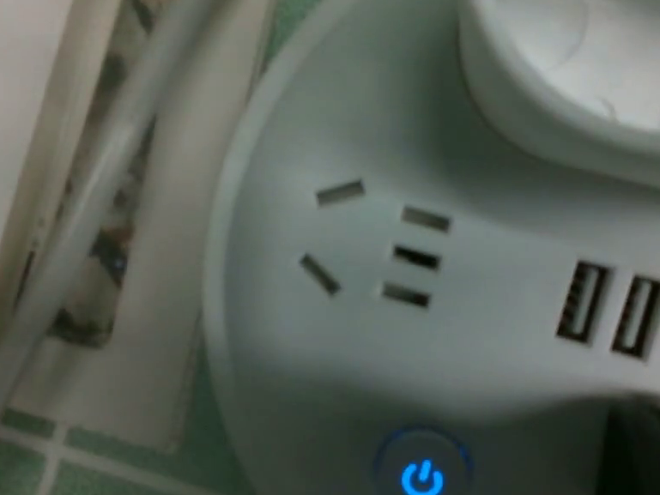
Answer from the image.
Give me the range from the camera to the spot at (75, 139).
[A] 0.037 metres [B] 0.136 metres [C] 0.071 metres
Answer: B
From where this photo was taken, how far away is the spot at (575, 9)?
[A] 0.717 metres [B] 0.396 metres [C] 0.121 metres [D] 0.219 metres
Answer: C
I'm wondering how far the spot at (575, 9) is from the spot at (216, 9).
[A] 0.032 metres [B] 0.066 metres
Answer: B
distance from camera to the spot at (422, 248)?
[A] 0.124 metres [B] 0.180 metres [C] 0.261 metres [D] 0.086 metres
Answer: A
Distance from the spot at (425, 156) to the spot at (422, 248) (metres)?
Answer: 0.015 metres
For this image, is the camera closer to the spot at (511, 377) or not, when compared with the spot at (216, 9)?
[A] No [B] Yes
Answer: B
